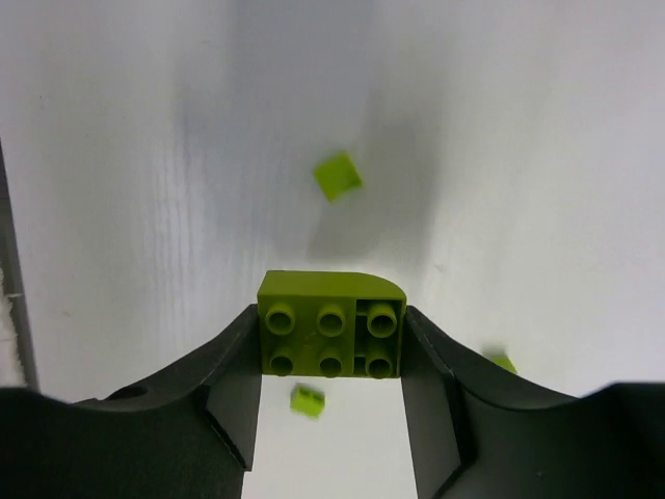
Find a lime-green lego and give the pixel. Answer unknown if you can't see it.
(x=330, y=327)

How far is the spot at pixel (x=583, y=262) from where the picture was taken? Give it in m. Leave out the unit.
0.188

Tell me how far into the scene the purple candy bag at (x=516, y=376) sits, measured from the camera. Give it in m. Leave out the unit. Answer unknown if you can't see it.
unknown

